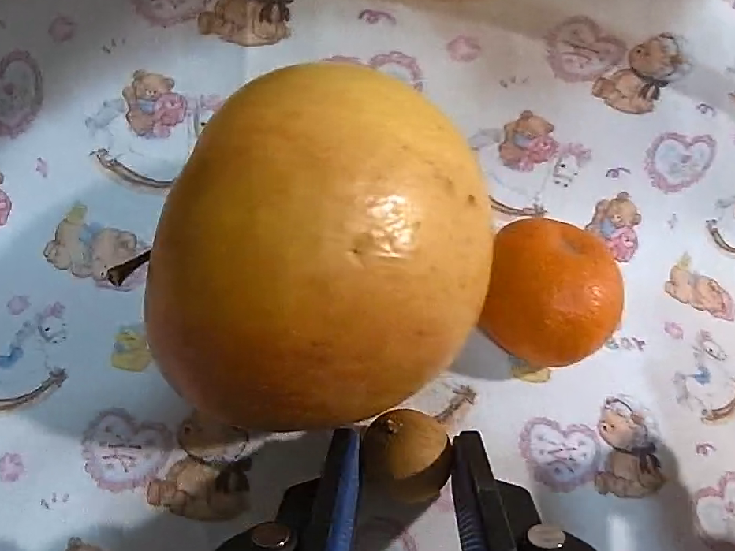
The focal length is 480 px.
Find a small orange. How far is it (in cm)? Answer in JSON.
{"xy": [554, 299], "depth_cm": 13.5}
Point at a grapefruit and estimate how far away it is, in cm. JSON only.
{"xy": [322, 260], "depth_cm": 7.7}
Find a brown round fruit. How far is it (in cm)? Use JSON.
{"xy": [404, 441], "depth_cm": 11.4}
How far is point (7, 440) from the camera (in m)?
0.11
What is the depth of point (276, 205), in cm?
7.4
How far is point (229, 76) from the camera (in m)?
0.13
